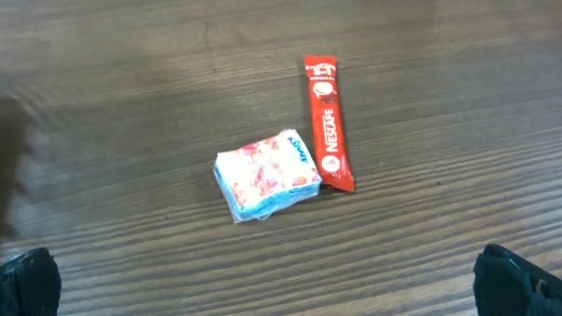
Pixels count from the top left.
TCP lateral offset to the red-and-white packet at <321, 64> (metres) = 0.05 right
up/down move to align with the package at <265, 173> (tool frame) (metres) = 0.09 down
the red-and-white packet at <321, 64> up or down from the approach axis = down
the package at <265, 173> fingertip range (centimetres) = 21
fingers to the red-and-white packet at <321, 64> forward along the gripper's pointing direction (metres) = 0.32
